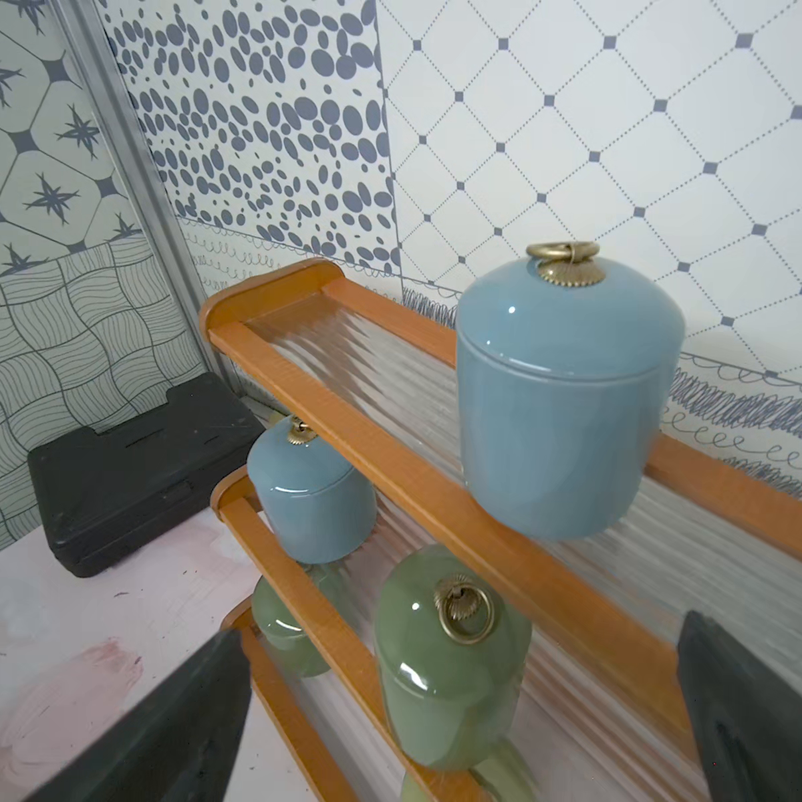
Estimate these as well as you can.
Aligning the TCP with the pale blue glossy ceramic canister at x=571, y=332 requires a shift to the right.
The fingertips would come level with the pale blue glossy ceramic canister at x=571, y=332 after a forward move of six centimetres.
